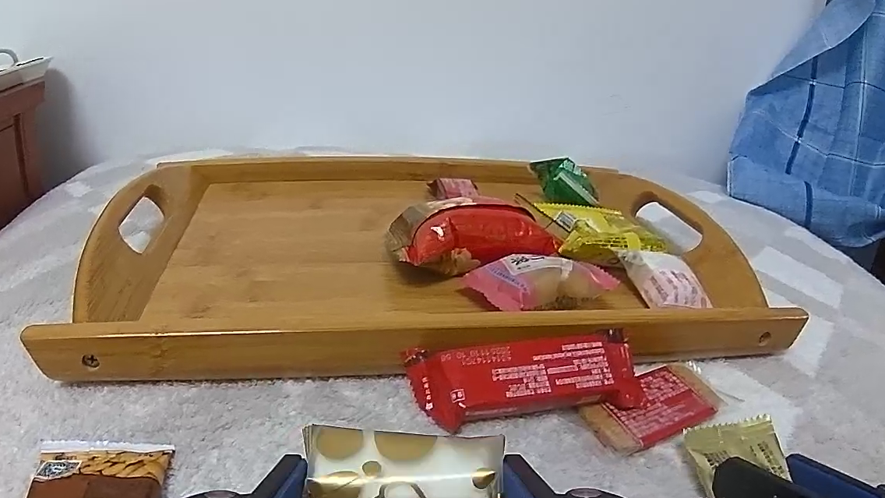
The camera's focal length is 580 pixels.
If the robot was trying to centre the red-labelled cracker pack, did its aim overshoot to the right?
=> no
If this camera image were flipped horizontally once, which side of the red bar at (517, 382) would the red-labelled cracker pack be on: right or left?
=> left
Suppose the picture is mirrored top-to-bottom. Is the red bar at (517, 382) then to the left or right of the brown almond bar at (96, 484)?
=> right
